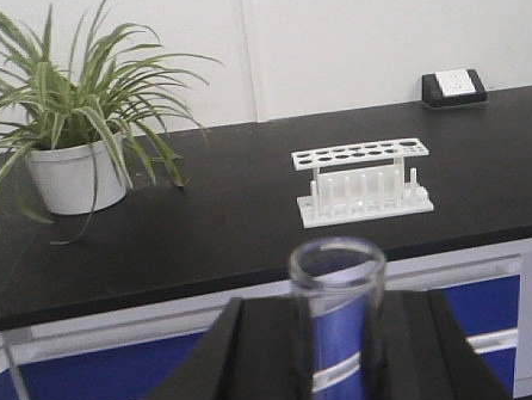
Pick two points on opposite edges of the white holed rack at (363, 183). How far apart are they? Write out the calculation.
Actual size ≈ 13.0 cm
Endpoints: (358, 143), (368, 219)
Size in the image = √((368 - 358)² + (219 - 143)²) = 77 px
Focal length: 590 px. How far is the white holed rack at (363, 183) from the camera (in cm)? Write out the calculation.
Depth = focal length × actual size / size in the image = 590 × 13.0 / 77 = 99.6 cm
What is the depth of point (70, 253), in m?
0.909
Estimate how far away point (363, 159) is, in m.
0.939
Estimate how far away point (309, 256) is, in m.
0.105
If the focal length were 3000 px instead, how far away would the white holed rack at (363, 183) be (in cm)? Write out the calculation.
Depth = focal length × actual size / size in the image = 3000 × 13.0 / 77 = 506.5 cm
